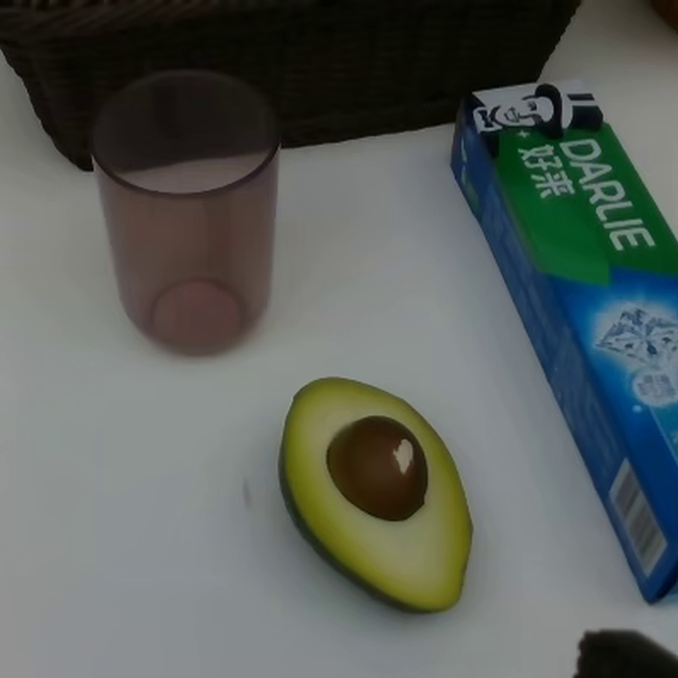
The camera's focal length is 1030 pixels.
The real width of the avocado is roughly three inches.
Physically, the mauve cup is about four inches in length.
